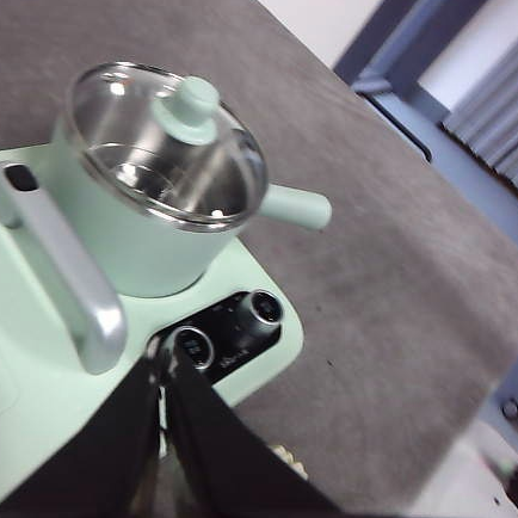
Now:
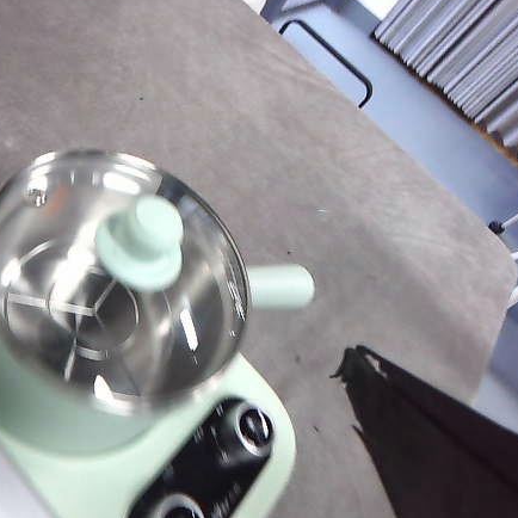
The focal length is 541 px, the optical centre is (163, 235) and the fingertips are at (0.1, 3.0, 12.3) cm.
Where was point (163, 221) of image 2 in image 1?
[205, 91]
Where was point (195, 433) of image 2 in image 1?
[213, 306]
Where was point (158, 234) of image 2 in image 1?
[200, 98]
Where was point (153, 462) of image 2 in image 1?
[177, 313]
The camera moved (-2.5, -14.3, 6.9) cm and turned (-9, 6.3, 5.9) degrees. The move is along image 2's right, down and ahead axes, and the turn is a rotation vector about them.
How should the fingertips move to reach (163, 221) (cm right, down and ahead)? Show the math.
In image 1: (205, 91)
Lens distortion: small
With the camera's turn undone = (205, 91) rotated by (9, -6.3, -5.9) degrees = (126, -5)
Shift in y = -5 - 221 = -226 px
Pixels from centre = -5 - 235 = -240 px
Depth = (focal length * move down - pixels from centre * move ahead) / shift = (541 * (-14.3) - (-240) * 6.9) / (-226) = (-7736.3 - (-1656)) / (-226) = -6080.3 / (-226) = 26.9 cm
Right of the camera = (x - centre x) * depth / focal length = (163 - 163) * 26.9 / 541 = 0.0 cm
Down from the camera = (y - centre y) * depth / focal length = (221 - 235) * 26.9 / 541 = -0.7 cm
From the fingertips = (right, down, depth) - fingertips = (0.0, -0.7, 26.9) - (0.1, 3.0, 12.3) = (-0.1, -3.7, 14.6) cm
Between the fingers? no
